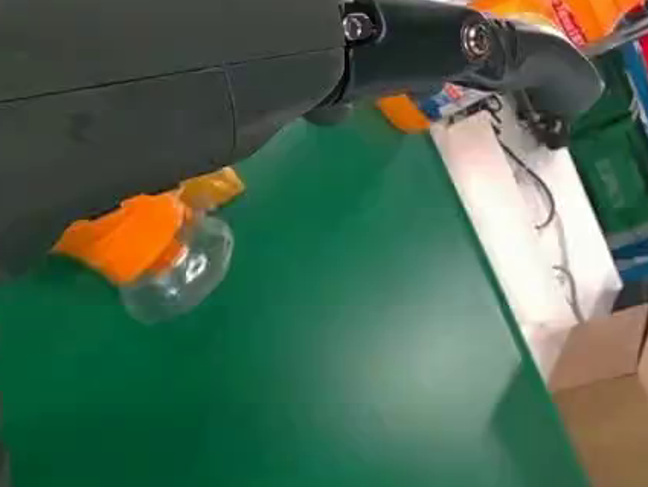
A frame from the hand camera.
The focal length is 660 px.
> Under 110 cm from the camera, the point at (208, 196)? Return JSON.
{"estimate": true}
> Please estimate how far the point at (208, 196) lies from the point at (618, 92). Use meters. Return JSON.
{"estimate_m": 2.124}
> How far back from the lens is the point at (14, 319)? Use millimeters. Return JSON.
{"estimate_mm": 327}
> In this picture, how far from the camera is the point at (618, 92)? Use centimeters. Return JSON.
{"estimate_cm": 217.5}
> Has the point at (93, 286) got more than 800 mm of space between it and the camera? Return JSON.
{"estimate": false}
